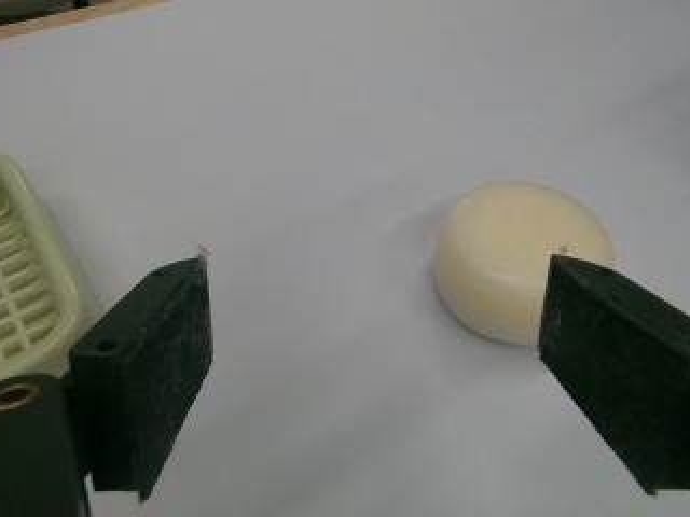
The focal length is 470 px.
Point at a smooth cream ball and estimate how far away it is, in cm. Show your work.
Location: (516, 222)
Edge pixels: (455, 315), (570, 198)
Size in the image = √((570 - 455)² + (315 - 198)²) = 164 px
Real size ≈ 6.7 cm
Depth = focal length · real size / size in the image = 470 · 6.7 / 164 = 19.2 cm
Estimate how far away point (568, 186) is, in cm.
24.6
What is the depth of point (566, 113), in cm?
28.7
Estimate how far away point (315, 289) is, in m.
0.202
